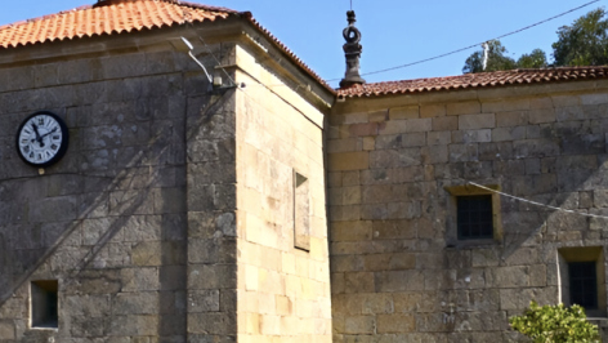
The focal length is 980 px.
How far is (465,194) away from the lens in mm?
15155

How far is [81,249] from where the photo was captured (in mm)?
12694

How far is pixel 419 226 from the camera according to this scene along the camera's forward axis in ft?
49.6

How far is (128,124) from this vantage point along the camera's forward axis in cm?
1276

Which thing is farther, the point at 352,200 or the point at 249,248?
the point at 352,200

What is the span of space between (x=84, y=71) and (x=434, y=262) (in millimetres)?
5920

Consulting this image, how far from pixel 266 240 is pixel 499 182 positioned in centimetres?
415

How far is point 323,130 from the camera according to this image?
15809mm

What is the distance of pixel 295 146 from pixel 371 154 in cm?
174

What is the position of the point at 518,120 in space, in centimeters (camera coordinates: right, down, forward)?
(332, -79, 1500)

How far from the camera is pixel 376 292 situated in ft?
49.6

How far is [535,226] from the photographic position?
47.9ft

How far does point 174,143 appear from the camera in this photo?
12.5m

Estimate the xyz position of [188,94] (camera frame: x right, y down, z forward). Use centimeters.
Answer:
(-147, -98, 1251)

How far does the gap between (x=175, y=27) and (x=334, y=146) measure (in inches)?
167

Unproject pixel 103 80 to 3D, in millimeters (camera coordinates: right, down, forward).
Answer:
(-2652, -1205, 13013)

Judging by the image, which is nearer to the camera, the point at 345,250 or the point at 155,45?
the point at 155,45

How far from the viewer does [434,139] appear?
15.3 m

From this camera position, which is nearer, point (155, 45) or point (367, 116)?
point (155, 45)

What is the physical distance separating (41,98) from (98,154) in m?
1.24

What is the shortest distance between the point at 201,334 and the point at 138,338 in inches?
35.8
